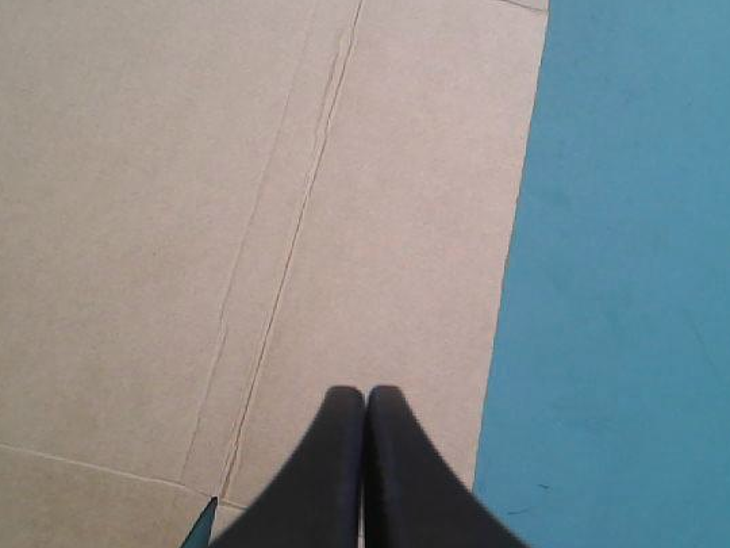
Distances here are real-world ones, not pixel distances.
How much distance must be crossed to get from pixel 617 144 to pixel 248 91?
0.620 ft

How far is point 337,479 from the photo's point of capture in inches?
3.42

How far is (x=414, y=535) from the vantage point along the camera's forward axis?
0.075 meters

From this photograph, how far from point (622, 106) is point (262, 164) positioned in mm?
191

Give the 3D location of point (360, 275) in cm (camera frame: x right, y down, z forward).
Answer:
(-0.2, 0.1, 30.1)

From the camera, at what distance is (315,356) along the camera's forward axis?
0.287m

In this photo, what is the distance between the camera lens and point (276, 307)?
291 millimetres

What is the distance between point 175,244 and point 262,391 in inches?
2.97

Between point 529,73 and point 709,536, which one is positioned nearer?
point 709,536

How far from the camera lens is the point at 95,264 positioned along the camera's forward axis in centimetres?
28.3

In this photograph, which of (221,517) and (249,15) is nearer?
(221,517)

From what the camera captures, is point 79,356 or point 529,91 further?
point 529,91

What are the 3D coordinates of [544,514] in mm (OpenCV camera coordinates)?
(74, 100, 283)

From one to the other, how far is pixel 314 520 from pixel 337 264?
0.227 m

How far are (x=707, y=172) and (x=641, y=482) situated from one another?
16.3cm

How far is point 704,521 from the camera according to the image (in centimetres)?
29.3

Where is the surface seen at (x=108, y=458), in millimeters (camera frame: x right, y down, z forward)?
(-99, 71, 262)

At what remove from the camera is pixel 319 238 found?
304 millimetres

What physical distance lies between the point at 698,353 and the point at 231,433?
0.216m

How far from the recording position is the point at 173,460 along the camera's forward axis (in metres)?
0.265

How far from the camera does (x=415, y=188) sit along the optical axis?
0.319 m
